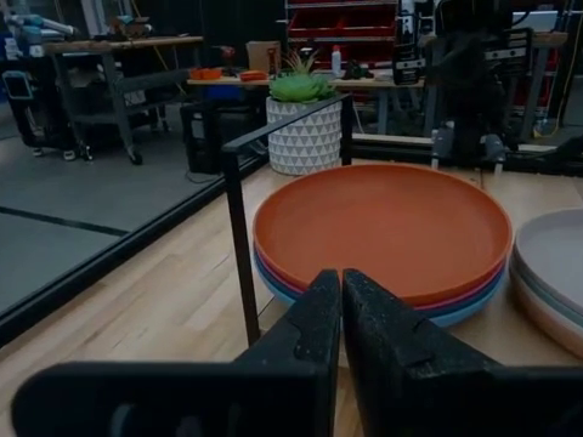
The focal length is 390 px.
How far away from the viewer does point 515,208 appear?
520 mm

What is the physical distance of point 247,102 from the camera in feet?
9.477

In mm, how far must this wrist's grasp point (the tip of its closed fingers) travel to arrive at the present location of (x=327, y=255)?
191

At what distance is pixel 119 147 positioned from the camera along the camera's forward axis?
12.275 feet

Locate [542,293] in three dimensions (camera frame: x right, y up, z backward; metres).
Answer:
(0.155, -0.046, -0.234)

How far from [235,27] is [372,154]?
341.0 cm

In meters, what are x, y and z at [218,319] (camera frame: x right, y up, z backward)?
(-0.063, -0.087, -0.339)

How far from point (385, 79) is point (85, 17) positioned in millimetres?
3210

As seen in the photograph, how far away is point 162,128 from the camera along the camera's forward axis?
168.30 inches

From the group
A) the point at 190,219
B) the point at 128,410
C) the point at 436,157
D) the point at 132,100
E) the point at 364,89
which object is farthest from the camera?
the point at 132,100

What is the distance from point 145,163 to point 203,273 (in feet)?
10.410

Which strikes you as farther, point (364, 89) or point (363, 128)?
point (363, 128)

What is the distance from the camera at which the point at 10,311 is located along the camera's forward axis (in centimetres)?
35.2

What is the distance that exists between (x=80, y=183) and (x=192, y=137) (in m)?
0.886

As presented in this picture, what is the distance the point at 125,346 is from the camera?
1.044ft

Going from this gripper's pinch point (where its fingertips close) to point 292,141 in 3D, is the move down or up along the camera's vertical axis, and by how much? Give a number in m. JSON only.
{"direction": "up", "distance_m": 0.146}

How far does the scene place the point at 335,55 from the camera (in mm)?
2956

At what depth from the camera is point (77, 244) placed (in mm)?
2155

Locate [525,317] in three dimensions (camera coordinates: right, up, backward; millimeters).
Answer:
(166, -70, -269)

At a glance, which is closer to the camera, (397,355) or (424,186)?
(397,355)

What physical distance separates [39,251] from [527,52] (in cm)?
232.3

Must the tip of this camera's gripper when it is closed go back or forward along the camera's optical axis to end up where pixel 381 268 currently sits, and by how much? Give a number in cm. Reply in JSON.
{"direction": "forward", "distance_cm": 17.5}

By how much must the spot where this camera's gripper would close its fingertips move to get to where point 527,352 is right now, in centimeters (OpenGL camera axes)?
(13.8, -6.7, -13.7)

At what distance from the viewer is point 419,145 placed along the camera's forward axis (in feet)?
2.449

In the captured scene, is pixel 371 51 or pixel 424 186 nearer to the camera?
pixel 424 186

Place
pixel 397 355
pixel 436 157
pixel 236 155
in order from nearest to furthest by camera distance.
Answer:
pixel 397 355 → pixel 236 155 → pixel 436 157

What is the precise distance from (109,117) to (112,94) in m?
0.208
